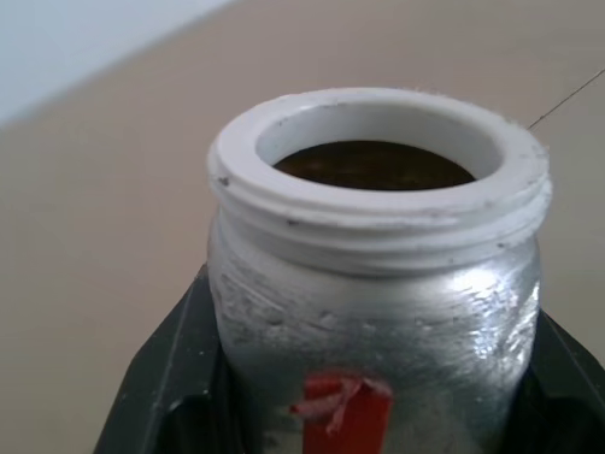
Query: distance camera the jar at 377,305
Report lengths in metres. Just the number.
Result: 0.053
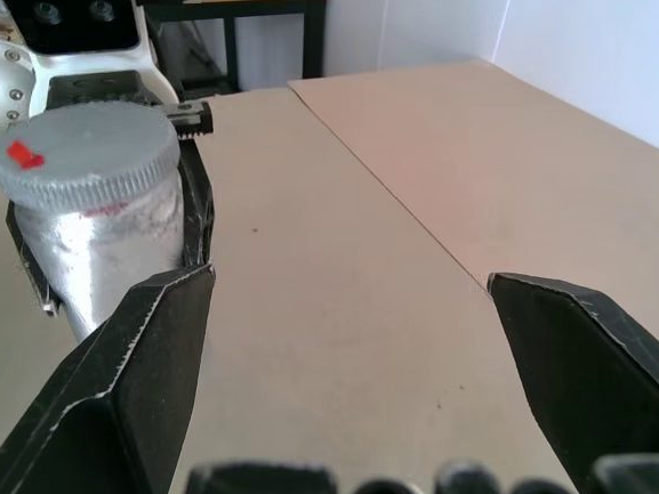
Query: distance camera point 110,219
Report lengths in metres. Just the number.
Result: 0.109
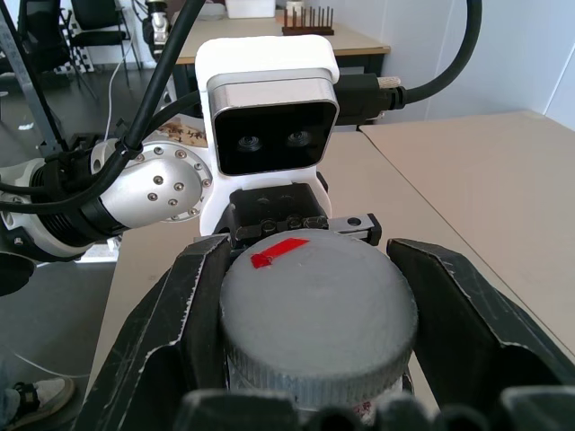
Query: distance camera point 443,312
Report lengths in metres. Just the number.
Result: 0.072
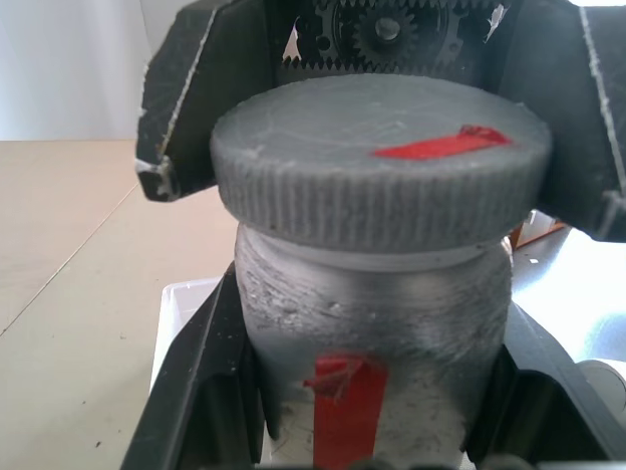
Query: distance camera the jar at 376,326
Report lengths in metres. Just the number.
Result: 0.054
